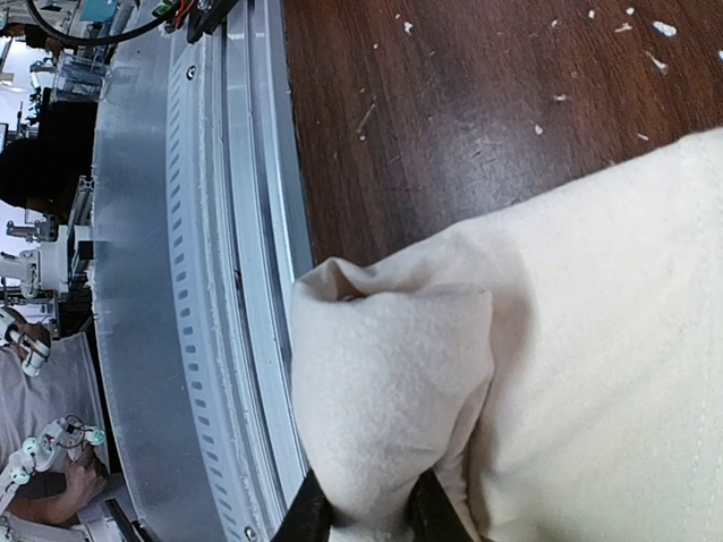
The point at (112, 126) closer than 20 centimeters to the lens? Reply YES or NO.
NO

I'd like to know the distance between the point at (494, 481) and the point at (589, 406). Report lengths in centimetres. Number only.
3.3

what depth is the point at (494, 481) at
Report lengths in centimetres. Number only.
8.7

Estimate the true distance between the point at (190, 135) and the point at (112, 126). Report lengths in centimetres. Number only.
33.1

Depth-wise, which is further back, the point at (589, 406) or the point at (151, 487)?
point at (151, 487)

